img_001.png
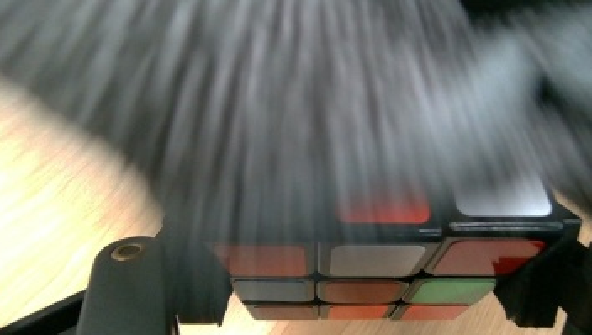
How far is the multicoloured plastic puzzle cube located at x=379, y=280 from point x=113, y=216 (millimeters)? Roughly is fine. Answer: 180 millimetres
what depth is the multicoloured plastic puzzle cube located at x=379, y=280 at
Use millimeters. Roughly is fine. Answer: 83 millimetres
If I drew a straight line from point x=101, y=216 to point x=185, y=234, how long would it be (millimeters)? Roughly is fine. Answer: 166 millimetres
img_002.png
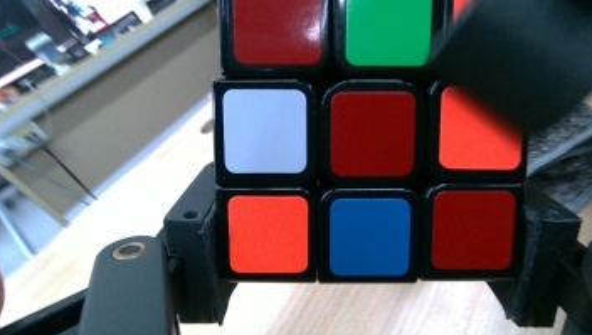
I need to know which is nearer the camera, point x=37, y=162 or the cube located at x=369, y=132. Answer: the cube located at x=369, y=132
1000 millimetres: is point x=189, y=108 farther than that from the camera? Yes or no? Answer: yes
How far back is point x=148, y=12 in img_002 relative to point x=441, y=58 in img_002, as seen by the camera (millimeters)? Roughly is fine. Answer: 1575 millimetres
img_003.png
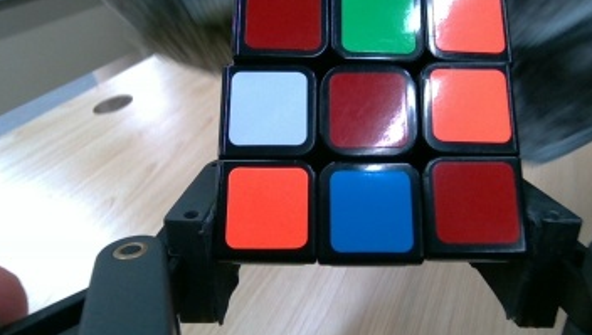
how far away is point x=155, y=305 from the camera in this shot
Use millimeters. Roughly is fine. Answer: 59 millimetres
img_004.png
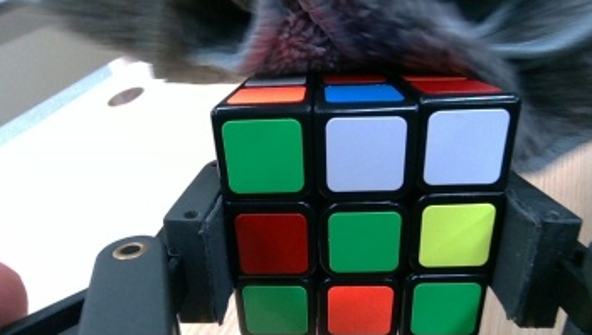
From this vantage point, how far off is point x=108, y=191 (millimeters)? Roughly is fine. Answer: 325 millimetres
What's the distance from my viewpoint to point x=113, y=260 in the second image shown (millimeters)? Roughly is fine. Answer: 70 millimetres
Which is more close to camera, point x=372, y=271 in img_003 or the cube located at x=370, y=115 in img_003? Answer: the cube located at x=370, y=115 in img_003
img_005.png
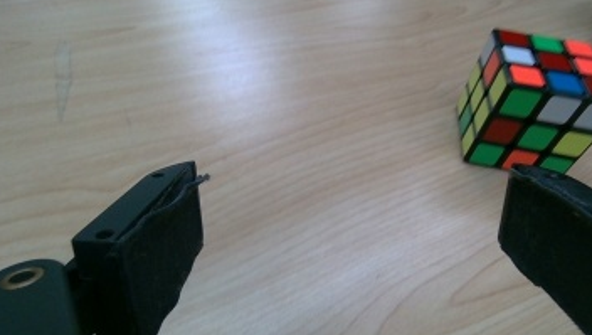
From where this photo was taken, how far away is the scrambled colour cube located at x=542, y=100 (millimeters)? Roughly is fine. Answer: 169 millimetres
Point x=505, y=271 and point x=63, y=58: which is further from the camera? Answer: point x=63, y=58
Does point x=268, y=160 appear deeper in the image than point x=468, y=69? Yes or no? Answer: no
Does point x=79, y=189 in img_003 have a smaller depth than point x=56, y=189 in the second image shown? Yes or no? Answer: yes
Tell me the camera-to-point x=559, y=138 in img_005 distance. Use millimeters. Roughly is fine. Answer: 182 millimetres
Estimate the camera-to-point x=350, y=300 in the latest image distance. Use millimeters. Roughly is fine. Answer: 156 millimetres
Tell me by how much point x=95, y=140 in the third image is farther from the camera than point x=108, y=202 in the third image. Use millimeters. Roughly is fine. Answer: 93 millimetres
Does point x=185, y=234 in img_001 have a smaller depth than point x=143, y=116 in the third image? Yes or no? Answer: yes
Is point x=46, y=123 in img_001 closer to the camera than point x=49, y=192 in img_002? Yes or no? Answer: yes
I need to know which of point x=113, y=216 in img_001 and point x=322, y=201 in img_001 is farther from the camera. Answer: point x=113, y=216 in img_001
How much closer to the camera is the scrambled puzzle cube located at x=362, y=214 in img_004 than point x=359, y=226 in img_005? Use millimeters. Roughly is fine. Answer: 101 millimetres
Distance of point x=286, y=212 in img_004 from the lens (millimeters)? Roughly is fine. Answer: 82 millimetres
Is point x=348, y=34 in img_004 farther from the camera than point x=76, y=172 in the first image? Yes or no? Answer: no
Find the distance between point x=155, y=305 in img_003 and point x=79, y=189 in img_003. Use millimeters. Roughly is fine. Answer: 320 millimetres
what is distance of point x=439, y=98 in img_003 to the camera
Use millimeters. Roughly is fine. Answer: 78 millimetres
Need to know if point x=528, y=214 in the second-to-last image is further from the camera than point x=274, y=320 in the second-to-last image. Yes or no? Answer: no
